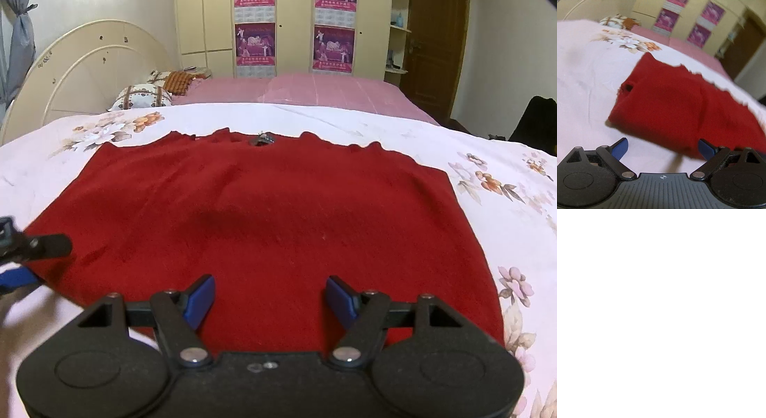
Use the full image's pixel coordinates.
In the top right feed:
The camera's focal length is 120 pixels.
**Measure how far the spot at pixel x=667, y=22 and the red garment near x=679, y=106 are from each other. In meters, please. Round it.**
approximately 2.5 meters

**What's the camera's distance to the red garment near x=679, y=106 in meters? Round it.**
approximately 0.2 meters

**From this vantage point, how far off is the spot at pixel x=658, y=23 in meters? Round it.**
approximately 2.1 meters

